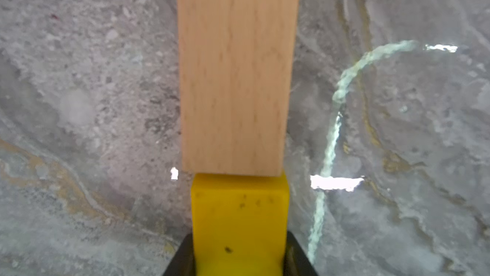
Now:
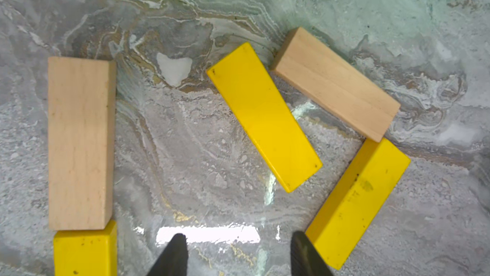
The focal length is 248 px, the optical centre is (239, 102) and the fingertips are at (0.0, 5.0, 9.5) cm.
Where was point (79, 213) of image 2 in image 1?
[237, 144]
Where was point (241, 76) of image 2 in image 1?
out of view
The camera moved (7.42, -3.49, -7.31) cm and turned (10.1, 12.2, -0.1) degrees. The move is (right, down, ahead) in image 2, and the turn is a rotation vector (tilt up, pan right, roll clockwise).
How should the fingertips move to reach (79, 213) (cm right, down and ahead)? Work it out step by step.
Same point in image 1: (237, 144)
Lens distortion: small
Corrected for the turn = (237, 144) rotated by (-10.1, -12.2, 0.1) degrees = (182, 193)
Shift in x = 182 - 79 = 103 px
Pixels from centre = 182 - 239 = -57 px
Depth = (focal length * move right - pixels from centre * move ahead) / shift = (248 * 7.42 - (-57) * (-7.31)) / 103 = (1840.16 - 416.67) / 103 = 1423.49 / 103 = 13.8 cm
Right of the camera ≈ -9.0 cm
Down from the camera ≈ 5.8 cm
From the fingertips = (right, down, depth) - fingertips = (-9.0, 5.8, 13.8) - (0.0, 5.0, 9.5) = (-9.0, 0.8, 4.3) cm
Between the fingers? no
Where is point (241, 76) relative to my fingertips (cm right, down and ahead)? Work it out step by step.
Same point in image 1: out of view, so can't triangulate
Depth ≈ 14.5 cm
Right of the camera = (x - centre x) * depth / focal length = (241 - 239) * 14.5 / 248 = 0.1 cm
Down from the camera = (y - centre y) * depth / focal length = (76 - 102) * 14.5 / 248 = -1.5 cm
From the fingertips = (right, down, depth) - fingertips = (0.1, -1.5, 14.5) - (0.0, 5.0, 9.5) = (0.1, -6.5, 5.0) cm
Between the fingers? no
